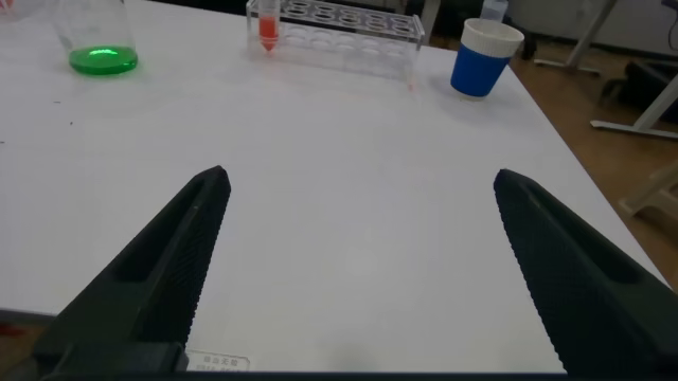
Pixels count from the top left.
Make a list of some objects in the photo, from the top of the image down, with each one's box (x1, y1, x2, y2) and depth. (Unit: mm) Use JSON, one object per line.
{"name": "glass beaker with green liquid", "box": [50, 0, 138, 75], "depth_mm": 381}
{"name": "centrifuge tube with red liquid", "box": [258, 0, 281, 52], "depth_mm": 476}
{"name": "clear plastic tube rack", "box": [247, 0, 424, 83], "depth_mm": 564}
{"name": "blue and white paper cup", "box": [450, 19, 524, 98], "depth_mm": 443}

